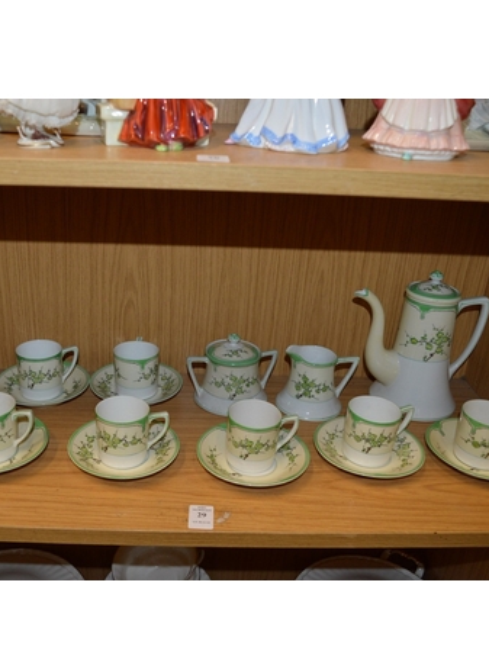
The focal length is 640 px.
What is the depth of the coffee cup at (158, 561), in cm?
128.5
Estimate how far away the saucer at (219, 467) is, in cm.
97.6
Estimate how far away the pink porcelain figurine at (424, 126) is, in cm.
78.9
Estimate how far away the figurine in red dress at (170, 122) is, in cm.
79.0
